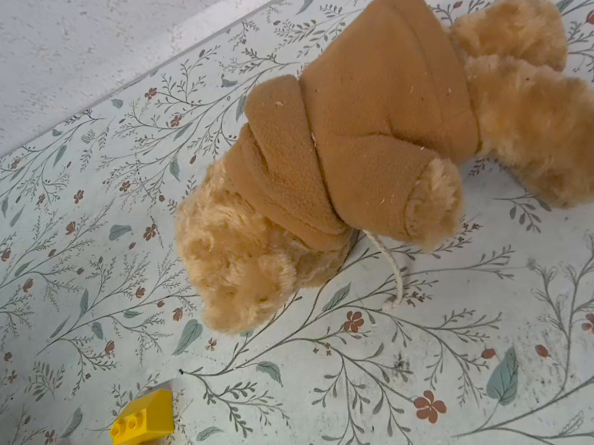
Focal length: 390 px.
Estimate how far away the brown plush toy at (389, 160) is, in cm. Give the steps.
Actual span ~ 12.9 cm
Edges: (342, 33), (422, 247)
Span in the image = sqrt((422 - 342)**2 + (247 - 33)**2) = 228 px
Depth = focal length * actual span / span in the image = 390 * 12.9 / 228 = 22.1 cm
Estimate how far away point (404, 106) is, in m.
0.213
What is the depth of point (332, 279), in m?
0.307
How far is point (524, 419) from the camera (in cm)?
23.1
